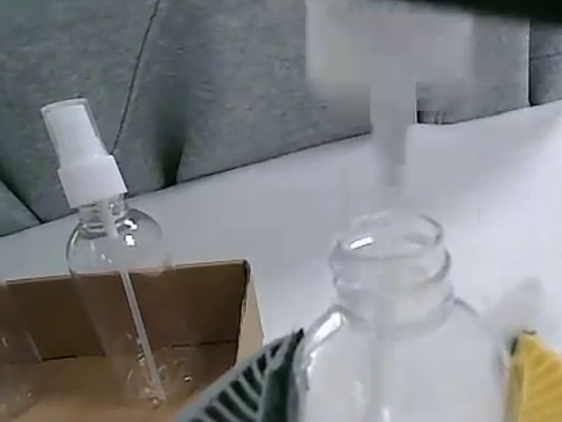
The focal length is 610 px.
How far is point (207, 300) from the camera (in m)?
0.321
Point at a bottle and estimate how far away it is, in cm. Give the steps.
Position in the image: (401, 378)
Edge pixels: (293, 382), (505, 382)
Span in the image = 505 − 293 = 212 px
Actual span ≈ 3.9 cm
Depth = focal length × actual span / span in the image = 610 × 3.9 / 212 = 11.2 cm
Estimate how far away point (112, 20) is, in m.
0.408
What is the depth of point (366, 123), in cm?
51.9
